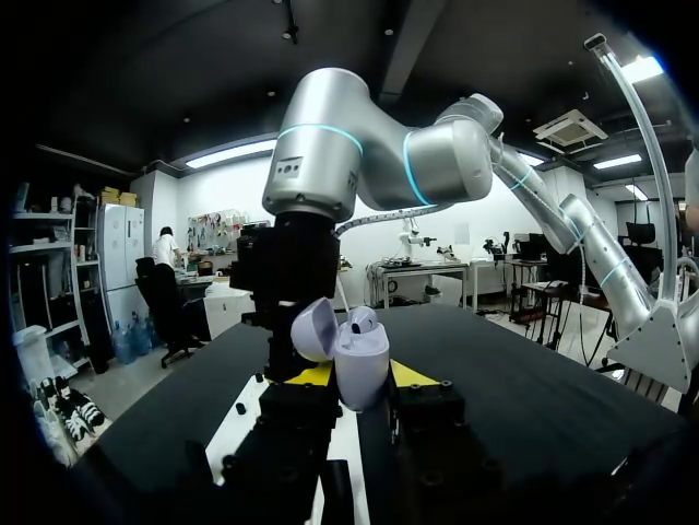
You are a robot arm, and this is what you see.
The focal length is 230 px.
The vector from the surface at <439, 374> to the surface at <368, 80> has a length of 10.8 ft.
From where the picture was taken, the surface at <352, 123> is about 0.7 ft away.
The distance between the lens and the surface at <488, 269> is 10.8 ft.
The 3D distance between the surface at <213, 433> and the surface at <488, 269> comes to 12.5 ft.
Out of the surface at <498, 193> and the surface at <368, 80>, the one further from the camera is the surface at <498, 193>.
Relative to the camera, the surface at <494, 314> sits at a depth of 9.4 ft.
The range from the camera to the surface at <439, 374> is 1.0 ft.
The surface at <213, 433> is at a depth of 0.6 ft.
